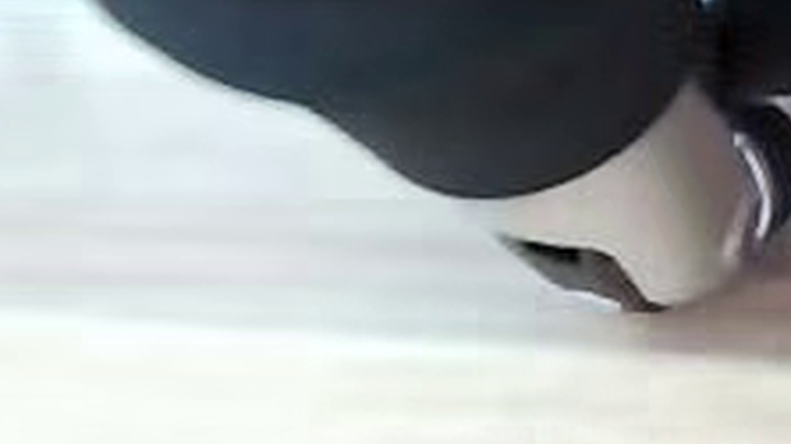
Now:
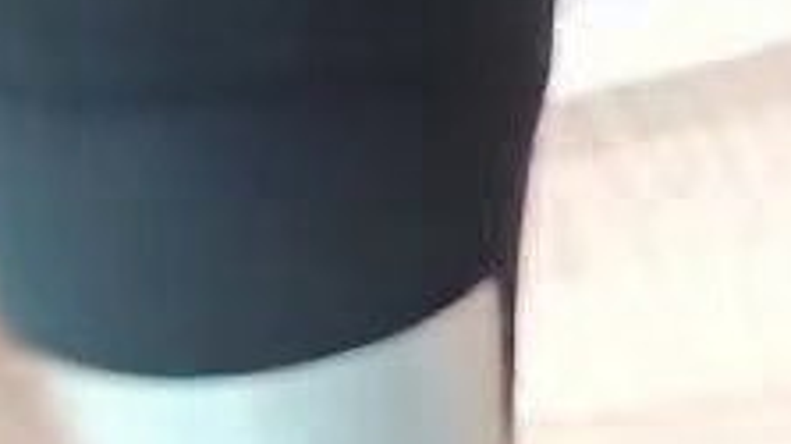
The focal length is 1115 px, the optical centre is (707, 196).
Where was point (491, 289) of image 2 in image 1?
on the gripper
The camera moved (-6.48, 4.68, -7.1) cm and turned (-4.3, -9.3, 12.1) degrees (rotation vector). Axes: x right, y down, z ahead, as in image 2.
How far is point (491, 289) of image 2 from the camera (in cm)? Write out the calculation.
Same point in image 1: it moves with the camera, so can't triangulate
Depth ~ 7.7 cm
